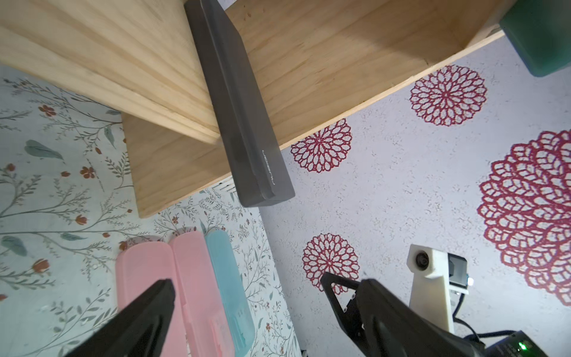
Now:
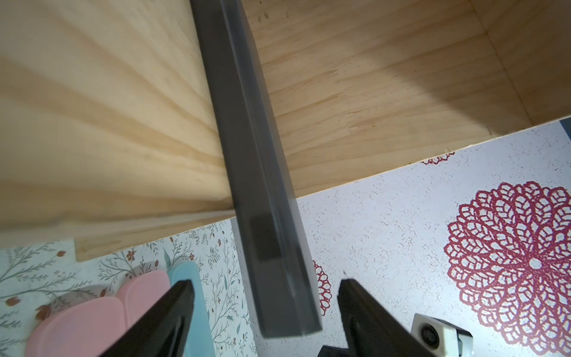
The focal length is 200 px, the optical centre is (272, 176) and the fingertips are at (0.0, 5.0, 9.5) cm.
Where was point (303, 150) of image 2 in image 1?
[283, 109]
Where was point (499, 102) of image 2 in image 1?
[433, 36]
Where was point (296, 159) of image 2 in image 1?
[277, 117]
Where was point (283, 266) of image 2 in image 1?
[249, 160]
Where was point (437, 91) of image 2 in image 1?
[381, 40]
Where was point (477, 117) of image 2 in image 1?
[415, 53]
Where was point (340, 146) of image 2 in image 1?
[309, 100]
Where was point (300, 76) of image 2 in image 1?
[276, 54]
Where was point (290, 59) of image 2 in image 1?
[268, 43]
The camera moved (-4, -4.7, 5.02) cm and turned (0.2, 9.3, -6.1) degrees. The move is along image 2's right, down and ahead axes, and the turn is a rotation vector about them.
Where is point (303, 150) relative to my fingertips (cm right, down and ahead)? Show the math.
Same point in image 1: (283, 109)
Lens distortion: small
With the camera's turn undone = (283, 109) rotated by (-0.2, -9.3, 6.1) degrees = (258, 110)
Parallax in x = 258 - 303 = -45 px
Pixels from centre = 258 - 272 = -14 px
Depth = (focal length · move right - pixels from centre · move ahead) / parallax = (200 · (-4) - (-14) · 5.02) / (-45) = (-800 - (-70.28)) / (-45) = -729.72 / (-45) = 16.2 cm
Right of the camera = (x - centre x) · depth / focal length = (303 - 272) · 16.2 / 200 = 2.5 cm
Down from the camera = (y - centre y) · depth / focal length = (150 - 176) · 16.2 / 200 = -2.1 cm
Offset = (right, down, depth) - fingertips = (2.5, -2.1, 16.2) - (0.0, 5.0, 9.5) = (2.5, -7.1, 6.7) cm
Would the fingertips close on that exact spot? no
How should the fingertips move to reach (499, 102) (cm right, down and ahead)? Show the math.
Same point in image 1: (433, 36)
Lens distortion: small
With the camera's turn undone = (433, 36) rotated by (-0.2, -9.3, 6.1) degrees = (397, 67)
Parallax in x = 397 - 499 = -102 px
Pixels from centre = 397 - 272 = 125 px
Depth = (focal length · move right - pixels from centre · move ahead) / parallax = (200 · (-4) - 125 · 5.02) / (-102) = (-800 - 627.5) / (-102) = -1427.5 / (-102) = 14.0 cm
Right of the camera ≈ 16.0 cm
Down from the camera ≈ -4.9 cm
Offset = (right, down, depth) - fingertips = (16.0, -4.9, 14.0) - (0.0, 5.0, 9.5) = (16.0, -9.9, 4.5) cm
Would the fingertips close on that exact spot? no
